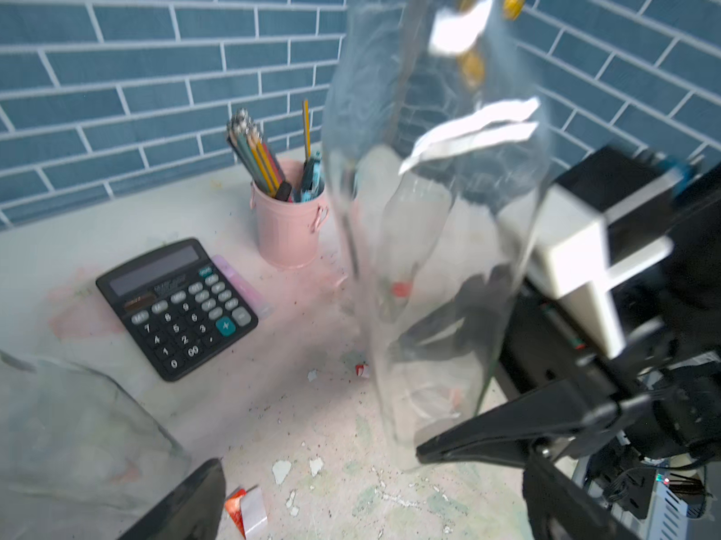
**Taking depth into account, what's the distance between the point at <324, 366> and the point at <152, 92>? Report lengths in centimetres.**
~44.9 centimetres

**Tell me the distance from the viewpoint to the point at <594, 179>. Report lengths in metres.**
Roughly 0.108 metres from the viewpoint.

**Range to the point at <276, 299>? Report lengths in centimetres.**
43.1 centimetres.

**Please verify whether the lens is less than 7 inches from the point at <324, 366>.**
no

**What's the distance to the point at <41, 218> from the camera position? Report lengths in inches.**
Maybe 17.7 inches.

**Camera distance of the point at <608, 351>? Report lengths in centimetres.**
Approximately 13.3 centimetres.

